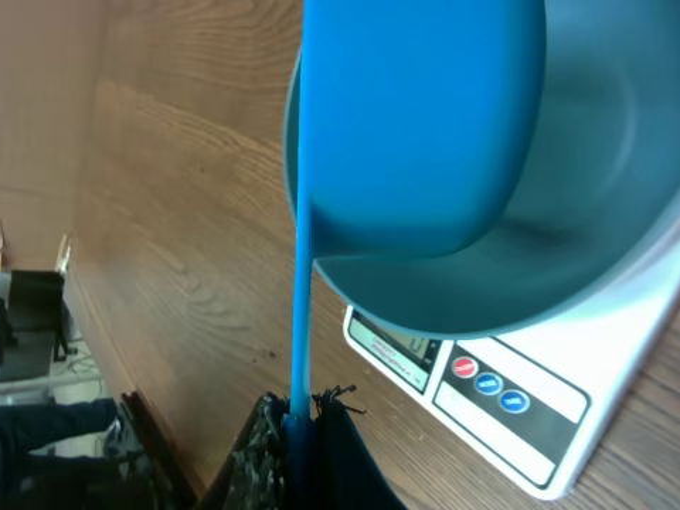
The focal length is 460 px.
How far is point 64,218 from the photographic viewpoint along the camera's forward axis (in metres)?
0.844

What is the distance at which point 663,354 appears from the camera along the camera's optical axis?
200 mm

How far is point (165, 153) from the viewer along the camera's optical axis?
0.561 m

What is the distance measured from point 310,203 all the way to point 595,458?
202mm

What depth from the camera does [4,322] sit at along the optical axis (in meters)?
2.320

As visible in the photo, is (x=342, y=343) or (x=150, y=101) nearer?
(x=342, y=343)

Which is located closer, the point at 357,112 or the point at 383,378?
the point at 357,112

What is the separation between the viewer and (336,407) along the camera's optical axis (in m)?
0.085

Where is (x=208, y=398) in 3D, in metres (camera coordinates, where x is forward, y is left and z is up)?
(0.459, 0.133, -0.146)

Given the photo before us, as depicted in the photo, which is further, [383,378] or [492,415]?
[383,378]

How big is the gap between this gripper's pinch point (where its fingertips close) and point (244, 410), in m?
0.347

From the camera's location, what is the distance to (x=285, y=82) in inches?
15.37

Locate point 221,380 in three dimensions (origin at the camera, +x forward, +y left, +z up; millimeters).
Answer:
(443, 116, -122)

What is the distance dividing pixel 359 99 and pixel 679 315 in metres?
0.182

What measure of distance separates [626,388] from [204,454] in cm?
39.4

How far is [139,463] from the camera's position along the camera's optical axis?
0.473 m

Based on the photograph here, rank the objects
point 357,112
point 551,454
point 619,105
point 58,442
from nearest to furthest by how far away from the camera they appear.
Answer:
point 357,112 → point 619,105 → point 551,454 → point 58,442

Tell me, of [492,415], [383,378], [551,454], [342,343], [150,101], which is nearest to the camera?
[551,454]

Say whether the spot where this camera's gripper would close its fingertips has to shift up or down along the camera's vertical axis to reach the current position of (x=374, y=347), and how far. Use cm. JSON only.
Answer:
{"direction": "down", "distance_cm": 2.3}

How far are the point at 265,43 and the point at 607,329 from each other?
361 mm

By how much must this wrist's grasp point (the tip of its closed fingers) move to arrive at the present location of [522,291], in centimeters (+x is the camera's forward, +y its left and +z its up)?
(9.1, -7.7, 2.0)

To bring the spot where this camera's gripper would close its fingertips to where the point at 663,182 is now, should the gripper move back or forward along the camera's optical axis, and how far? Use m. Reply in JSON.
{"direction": "forward", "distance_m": 0.072}

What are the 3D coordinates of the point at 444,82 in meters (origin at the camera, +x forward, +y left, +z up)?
(0.089, -0.020, 0.033)

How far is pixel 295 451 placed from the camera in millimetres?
70

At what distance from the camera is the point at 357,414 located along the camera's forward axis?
31.9 cm

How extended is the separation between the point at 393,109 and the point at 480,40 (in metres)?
0.021

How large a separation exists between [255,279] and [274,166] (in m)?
0.102
